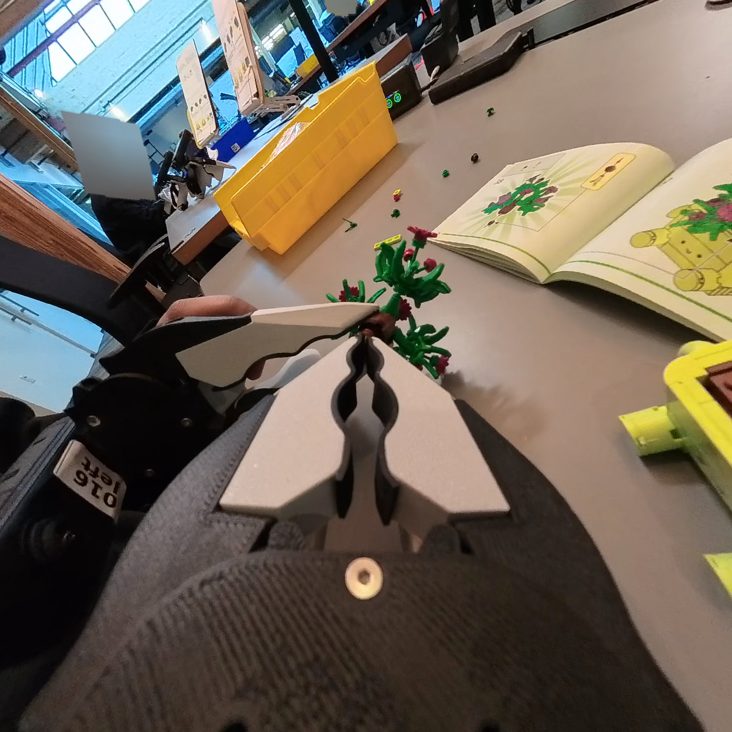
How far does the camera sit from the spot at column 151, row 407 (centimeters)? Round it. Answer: 15 centimeters
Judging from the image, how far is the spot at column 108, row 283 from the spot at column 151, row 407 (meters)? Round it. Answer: 1.38 meters
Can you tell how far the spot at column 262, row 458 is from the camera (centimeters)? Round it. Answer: 7 centimeters
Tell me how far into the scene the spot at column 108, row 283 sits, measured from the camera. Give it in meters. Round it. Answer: 1.17 meters
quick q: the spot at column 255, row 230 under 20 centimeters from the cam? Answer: Nope
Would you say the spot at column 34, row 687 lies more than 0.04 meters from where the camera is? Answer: Yep
